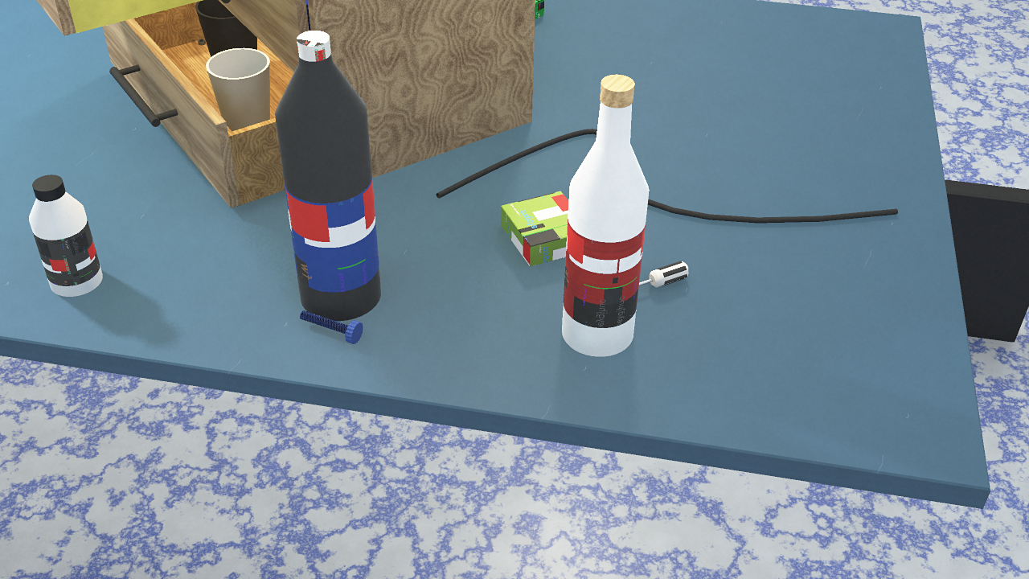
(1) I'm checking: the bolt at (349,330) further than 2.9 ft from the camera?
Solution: yes
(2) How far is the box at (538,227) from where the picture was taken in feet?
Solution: 4.4 ft
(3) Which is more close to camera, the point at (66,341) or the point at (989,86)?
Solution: the point at (66,341)
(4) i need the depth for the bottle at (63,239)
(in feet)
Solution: 4.0 ft
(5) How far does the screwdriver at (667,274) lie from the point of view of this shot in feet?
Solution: 4.2 ft
